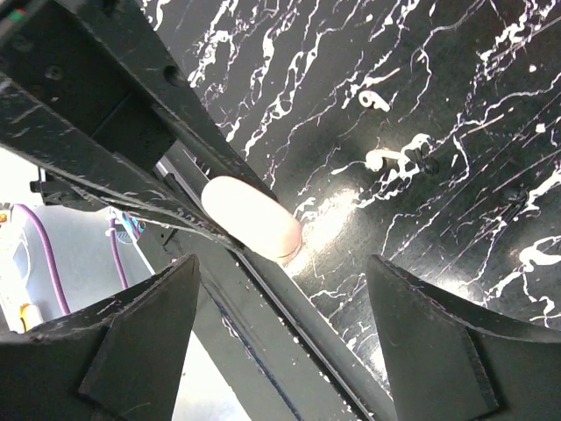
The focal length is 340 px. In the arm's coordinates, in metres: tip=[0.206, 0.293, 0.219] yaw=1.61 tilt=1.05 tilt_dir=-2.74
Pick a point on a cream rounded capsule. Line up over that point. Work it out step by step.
Cream rounded capsule: at (248, 214)
Going straight down, the gripper lands at: (284, 258)
Gap right in the picture: about -0.013 m
Gap up in the picture: about 0.020 m
Picture right, in the arm's axes = (cos(yaw), sin(yaw)) = (cos(1.61), sin(1.61)) = (-0.039, 0.999)
Picture up, in the arm's axes = (-sin(yaw), cos(yaw)) = (-0.999, -0.039)
Move = gap right * picture right + gap up * picture up = -0.013 * (-0.039, 0.999) + 0.020 * (-0.999, -0.039) = (-0.019, -0.014) m
Goal = tip + move = (0.206, 0.293) + (-0.019, -0.014) = (0.187, 0.279) m
Distance to move = sqrt((-0.019)^2 + (-0.014)^2) = 0.024 m
Lined up before the move (within 0.02 m)? 0.024 >= 0.02, so no
